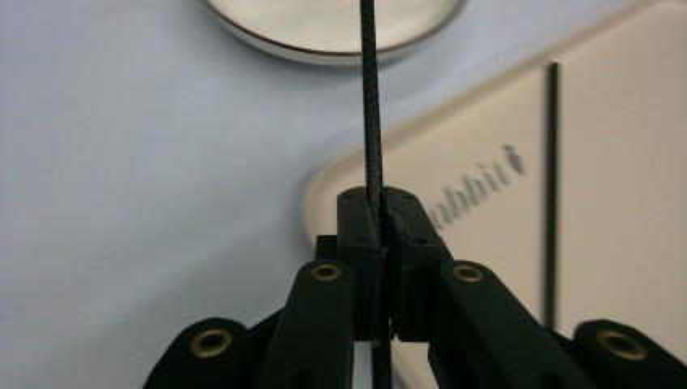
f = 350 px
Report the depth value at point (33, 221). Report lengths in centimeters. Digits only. 17
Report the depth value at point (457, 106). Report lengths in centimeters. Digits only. 21
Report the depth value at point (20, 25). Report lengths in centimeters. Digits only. 21
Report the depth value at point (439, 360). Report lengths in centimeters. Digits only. 7
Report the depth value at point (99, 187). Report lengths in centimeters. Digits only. 18
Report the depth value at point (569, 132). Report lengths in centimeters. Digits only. 22
